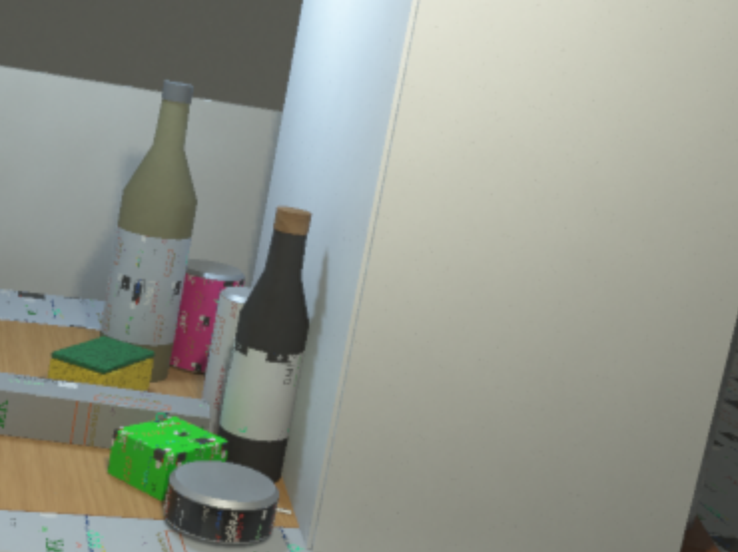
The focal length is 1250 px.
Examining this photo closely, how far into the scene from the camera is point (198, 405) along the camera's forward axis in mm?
1098

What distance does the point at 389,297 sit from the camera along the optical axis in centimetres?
91.1

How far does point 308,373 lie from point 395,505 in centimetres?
14.5

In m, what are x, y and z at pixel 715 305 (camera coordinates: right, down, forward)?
(0.262, 0.022, 0.964)

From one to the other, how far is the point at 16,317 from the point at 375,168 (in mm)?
647

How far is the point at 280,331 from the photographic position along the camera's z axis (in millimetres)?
1024

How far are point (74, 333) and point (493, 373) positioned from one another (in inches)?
23.85

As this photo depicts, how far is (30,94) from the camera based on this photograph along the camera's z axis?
152.1cm

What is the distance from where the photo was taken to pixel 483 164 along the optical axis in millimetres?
902

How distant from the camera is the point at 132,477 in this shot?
0.99m

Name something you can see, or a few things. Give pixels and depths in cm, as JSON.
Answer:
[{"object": "bottle", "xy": [154, 240], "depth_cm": 122.4}, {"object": "sponge", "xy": [104, 363], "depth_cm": 115.8}, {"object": "box", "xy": [160, 453], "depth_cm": 97.6}]

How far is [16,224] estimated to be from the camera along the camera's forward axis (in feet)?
5.10

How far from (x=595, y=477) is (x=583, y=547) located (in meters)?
0.06

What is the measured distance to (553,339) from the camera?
0.94 m

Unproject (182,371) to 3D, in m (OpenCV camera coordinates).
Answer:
(-0.197, 0.101, 1.320)
